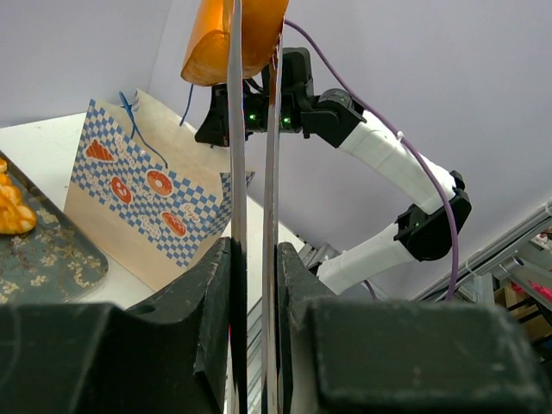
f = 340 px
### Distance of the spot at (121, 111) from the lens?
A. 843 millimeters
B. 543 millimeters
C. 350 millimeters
B

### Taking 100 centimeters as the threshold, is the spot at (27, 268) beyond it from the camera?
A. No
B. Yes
A

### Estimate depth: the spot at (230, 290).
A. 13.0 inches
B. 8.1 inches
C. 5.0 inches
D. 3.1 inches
C

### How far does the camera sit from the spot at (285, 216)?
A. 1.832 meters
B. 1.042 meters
B

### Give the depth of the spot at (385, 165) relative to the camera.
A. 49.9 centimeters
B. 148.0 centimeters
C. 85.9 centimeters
A

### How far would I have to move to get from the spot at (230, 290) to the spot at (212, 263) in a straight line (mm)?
19 millimeters

